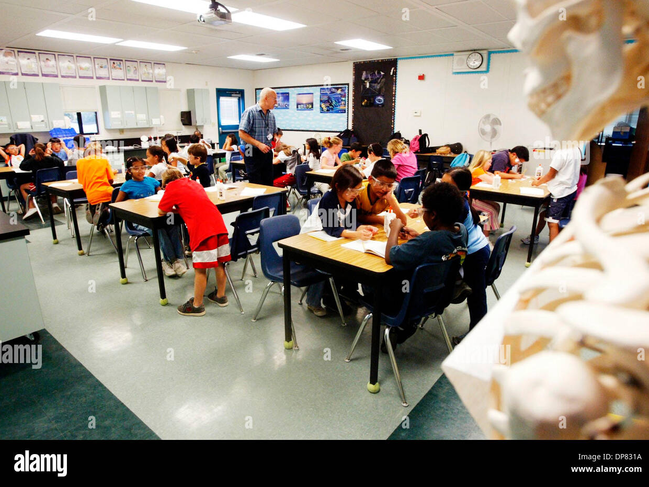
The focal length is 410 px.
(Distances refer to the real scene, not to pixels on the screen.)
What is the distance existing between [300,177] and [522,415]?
600 centimetres

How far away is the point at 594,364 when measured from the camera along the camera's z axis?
0.39 m

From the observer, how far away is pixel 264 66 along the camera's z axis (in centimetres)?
1119

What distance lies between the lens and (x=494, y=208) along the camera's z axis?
4838 mm

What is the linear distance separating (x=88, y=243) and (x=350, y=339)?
3.75 m

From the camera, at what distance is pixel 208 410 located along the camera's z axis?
2173mm

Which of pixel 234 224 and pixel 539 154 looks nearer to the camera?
pixel 234 224

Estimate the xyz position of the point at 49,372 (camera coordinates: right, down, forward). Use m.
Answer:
(-1.70, 0.80, 2.53)

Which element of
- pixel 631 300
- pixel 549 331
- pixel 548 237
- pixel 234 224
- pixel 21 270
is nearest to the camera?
pixel 631 300

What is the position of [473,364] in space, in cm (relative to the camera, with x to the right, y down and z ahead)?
(17, 14, 47)

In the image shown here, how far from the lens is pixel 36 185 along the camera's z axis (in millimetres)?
5439

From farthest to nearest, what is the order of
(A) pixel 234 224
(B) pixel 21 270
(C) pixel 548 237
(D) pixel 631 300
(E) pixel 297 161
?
(E) pixel 297 161, (C) pixel 548 237, (A) pixel 234 224, (B) pixel 21 270, (D) pixel 631 300

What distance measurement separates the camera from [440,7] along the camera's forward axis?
4808 millimetres

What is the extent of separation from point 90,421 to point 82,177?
3253 millimetres

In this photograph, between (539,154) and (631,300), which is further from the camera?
(539,154)

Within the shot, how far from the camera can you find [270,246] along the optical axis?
9.63 feet

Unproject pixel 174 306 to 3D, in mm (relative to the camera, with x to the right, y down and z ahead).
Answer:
(-1245, 520, 3384)

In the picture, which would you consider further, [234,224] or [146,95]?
[146,95]

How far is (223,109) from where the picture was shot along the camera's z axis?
11939 mm

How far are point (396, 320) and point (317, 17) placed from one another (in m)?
4.76

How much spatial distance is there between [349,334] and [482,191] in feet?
8.43

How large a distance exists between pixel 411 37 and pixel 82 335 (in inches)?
254

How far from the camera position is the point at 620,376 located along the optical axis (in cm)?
38
